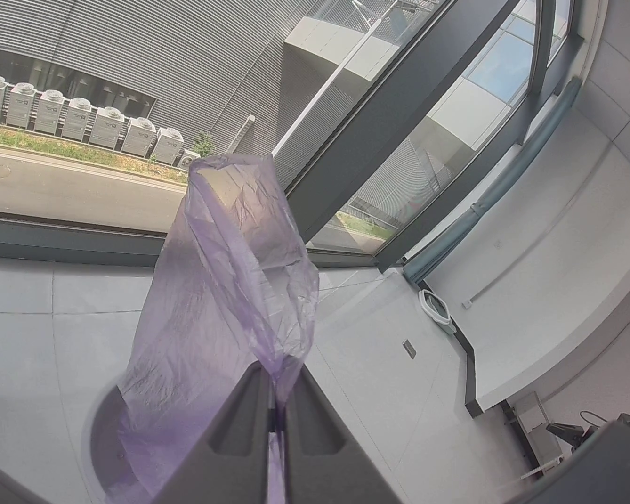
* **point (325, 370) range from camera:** 82 centimeters.
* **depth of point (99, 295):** 42 centimeters.
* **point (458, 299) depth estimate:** 262 centimeters.
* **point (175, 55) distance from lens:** 32 centimeters.
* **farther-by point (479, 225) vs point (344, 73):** 196 centimeters.
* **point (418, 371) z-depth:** 135 centimeters.
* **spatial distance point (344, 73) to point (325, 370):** 92 centimeters.
